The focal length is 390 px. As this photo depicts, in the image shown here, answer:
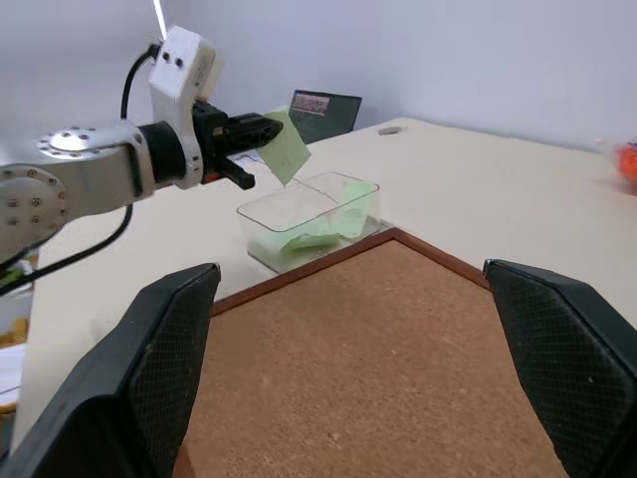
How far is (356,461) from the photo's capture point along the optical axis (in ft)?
0.708

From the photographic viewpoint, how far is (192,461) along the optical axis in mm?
226

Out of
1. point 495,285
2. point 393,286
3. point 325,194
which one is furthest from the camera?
point 325,194

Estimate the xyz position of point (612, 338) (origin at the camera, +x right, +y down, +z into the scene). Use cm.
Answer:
(4.8, 1.6, 6.3)

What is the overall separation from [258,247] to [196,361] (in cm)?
35.7

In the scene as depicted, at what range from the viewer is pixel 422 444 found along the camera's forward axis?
0.220 metres

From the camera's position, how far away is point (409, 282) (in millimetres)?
356

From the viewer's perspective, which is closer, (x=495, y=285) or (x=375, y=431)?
(x=495, y=285)

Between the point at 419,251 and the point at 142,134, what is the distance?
0.896 ft

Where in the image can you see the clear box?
(309,214)

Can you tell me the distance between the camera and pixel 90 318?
381 mm

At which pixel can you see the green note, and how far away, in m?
(286, 148), 0.389 m

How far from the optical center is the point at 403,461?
0.213 meters

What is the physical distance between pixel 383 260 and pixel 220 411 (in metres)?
0.210

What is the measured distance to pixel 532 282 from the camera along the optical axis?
0.081 metres

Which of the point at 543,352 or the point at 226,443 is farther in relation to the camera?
the point at 226,443

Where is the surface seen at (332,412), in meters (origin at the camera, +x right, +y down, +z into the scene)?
(0.012, 0.110, 0.245)

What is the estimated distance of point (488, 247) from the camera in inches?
17.46
